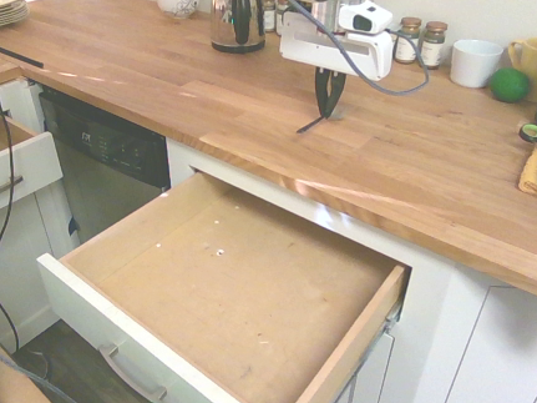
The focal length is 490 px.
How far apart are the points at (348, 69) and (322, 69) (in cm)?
5.4
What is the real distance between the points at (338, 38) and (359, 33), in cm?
4.4
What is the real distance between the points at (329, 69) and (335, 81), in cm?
2.5
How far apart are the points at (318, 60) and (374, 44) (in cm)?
11.0
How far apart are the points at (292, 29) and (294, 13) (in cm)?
2.9
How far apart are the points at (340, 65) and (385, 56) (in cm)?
8.0
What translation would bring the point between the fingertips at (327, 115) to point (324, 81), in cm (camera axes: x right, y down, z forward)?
-1.2, -5.6, -4.0
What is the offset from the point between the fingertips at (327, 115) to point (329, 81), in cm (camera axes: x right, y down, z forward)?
-0.4, -5.5, -4.6
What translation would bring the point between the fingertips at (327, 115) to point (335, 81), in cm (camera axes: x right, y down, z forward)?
0.5, -5.3, -5.4
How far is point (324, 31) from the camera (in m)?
0.799
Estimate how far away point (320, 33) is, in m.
0.806
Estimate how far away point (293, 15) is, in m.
0.852
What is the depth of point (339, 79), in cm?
84.1
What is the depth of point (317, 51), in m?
0.838
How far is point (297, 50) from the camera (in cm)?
86.1
